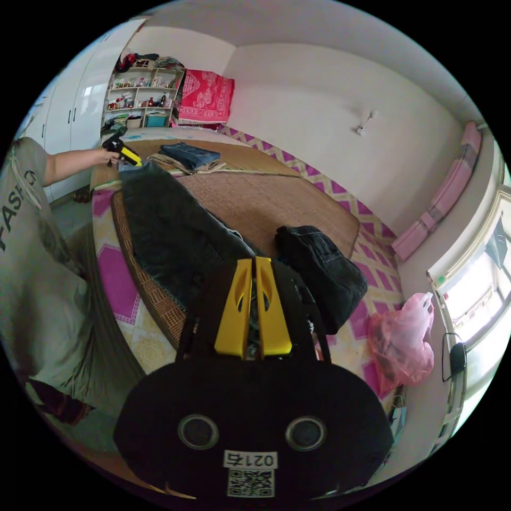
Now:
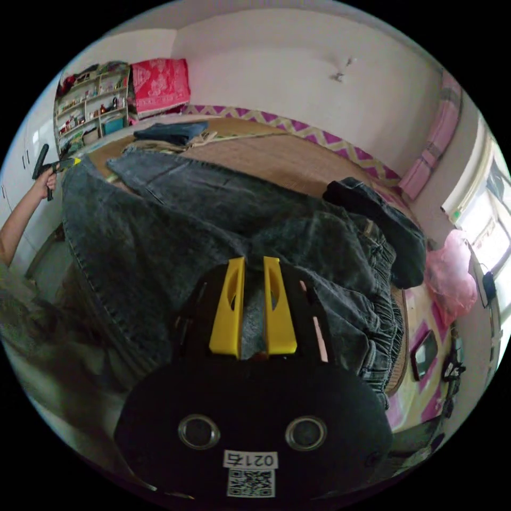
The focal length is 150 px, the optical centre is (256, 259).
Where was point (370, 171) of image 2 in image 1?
[367, 227]
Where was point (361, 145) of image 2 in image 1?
[364, 199]
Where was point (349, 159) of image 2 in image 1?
[350, 212]
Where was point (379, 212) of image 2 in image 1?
[309, 260]
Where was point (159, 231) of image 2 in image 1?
[141, 231]
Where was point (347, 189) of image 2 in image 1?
[292, 235]
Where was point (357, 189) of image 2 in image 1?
[305, 236]
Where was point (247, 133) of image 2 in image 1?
[255, 169]
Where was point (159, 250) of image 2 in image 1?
[136, 241]
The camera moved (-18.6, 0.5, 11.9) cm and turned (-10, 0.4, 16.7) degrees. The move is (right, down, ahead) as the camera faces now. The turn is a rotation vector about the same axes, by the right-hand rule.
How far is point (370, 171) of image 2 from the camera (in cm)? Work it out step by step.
Same point in image 1: (367, 227)
Lens distortion: too large to triangulate
Depth ≈ 122.2 cm
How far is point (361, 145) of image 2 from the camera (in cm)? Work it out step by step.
Same point in image 1: (364, 199)
Lens distortion: too large to triangulate
Depth ≈ 110.5 cm
